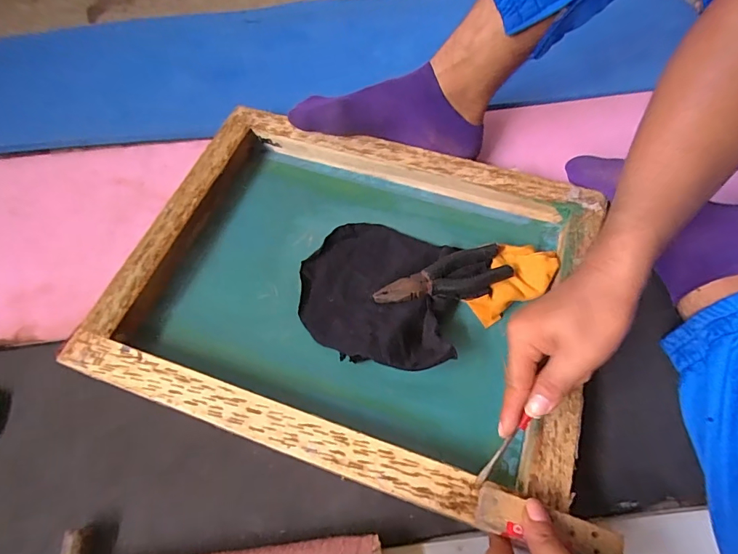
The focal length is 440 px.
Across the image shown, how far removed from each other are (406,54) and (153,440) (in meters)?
0.65

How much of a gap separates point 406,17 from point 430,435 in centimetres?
64.2

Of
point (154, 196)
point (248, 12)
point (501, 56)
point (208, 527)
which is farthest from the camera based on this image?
point (248, 12)

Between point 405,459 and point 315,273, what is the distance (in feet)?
0.71

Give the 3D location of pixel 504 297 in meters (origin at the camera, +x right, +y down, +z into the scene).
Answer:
(0.143, 0.022, 0.466)

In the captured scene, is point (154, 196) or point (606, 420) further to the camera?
point (154, 196)

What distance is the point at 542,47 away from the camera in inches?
18.61

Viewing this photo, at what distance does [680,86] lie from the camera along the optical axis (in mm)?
328

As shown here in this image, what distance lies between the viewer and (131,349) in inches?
16.34

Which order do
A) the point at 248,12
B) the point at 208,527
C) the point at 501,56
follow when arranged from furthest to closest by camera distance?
1. the point at 248,12
2. the point at 501,56
3. the point at 208,527

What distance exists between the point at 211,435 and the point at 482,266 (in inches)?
12.85

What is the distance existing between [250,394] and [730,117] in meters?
0.43

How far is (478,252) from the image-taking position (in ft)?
1.60

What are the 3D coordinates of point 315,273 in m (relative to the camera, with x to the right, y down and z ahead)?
(-0.060, -0.005, 0.488)

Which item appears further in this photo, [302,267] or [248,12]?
[248,12]

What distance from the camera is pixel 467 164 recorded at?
527 millimetres

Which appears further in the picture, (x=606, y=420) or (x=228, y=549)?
(x=606, y=420)

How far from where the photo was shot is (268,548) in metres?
0.35

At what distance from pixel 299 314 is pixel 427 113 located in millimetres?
280

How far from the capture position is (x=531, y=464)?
0.37 metres

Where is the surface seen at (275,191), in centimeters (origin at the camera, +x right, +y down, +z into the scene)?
(-11.7, -10.7, 54.2)

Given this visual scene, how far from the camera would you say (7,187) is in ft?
1.72

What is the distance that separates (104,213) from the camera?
52.5cm
